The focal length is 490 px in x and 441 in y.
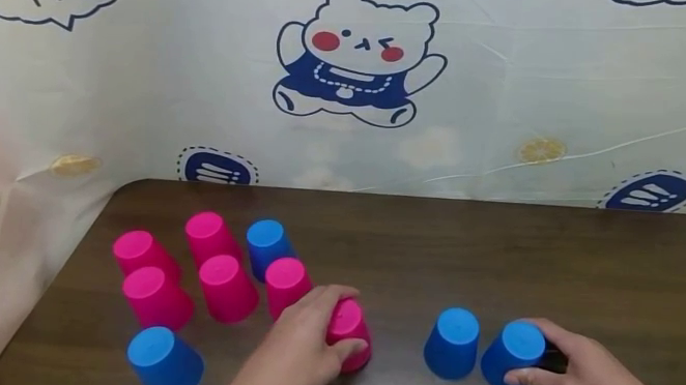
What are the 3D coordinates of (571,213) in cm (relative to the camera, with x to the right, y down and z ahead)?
(34.8, 3.6, 71.8)

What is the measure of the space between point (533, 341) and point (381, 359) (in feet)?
0.579

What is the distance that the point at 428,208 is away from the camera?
2.418ft

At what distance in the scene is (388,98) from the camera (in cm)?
57.0

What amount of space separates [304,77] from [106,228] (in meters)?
0.394

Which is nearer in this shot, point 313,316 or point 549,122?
point 313,316

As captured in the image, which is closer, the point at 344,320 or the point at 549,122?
the point at 344,320

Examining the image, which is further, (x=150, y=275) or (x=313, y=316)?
(x=150, y=275)

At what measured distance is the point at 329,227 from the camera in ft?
2.335

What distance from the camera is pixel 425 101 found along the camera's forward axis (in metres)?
0.568

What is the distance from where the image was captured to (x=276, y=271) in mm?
562

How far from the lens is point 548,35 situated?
1.483 feet

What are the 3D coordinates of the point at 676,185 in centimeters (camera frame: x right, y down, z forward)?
(47.1, -1.0, 64.7)

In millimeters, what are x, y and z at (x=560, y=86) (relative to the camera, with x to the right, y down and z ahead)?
(241, -130, 510)

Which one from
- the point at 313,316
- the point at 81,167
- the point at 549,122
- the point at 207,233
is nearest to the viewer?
the point at 313,316

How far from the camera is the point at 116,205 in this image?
0.787 meters

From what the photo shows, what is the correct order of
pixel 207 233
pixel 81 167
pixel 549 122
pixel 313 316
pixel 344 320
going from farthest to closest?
pixel 81 167, pixel 207 233, pixel 549 122, pixel 344 320, pixel 313 316

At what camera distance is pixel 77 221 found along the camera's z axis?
74.9cm

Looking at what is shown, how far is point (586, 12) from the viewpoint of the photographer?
16.66 inches

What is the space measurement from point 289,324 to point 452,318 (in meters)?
0.171

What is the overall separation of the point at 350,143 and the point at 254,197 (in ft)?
0.649

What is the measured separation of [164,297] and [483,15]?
482mm

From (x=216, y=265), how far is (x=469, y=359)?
0.997 feet
